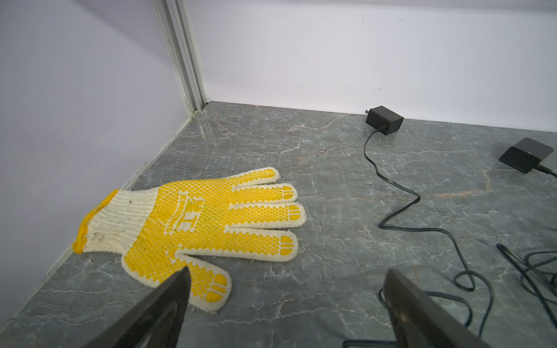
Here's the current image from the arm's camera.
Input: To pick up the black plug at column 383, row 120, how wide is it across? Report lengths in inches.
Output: 1.5 in
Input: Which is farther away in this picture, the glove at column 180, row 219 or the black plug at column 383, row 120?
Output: The black plug
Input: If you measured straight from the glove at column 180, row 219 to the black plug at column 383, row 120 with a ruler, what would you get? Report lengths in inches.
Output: 13.5 in
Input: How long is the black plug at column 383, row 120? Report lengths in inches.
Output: 2.5 in
